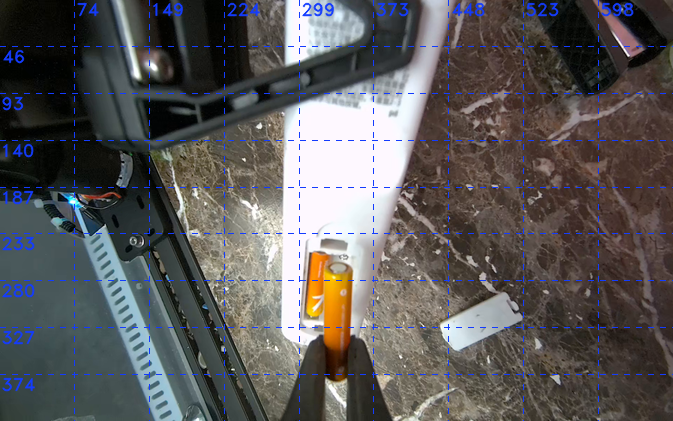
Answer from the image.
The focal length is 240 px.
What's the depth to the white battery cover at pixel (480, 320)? About 198 mm
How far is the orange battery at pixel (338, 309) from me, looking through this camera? About 81 mm
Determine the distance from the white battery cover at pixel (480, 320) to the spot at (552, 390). About 77 mm
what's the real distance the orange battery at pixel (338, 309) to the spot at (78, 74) About 91 mm
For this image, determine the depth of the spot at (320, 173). About 90 mm
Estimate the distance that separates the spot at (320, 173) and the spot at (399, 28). About 47 mm
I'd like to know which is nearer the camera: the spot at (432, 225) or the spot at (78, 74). The spot at (78, 74)
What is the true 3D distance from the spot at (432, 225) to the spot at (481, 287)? About 64 mm
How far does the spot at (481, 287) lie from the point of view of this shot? About 205 mm
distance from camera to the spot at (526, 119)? About 200 mm
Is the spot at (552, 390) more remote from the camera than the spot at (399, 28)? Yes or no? Yes
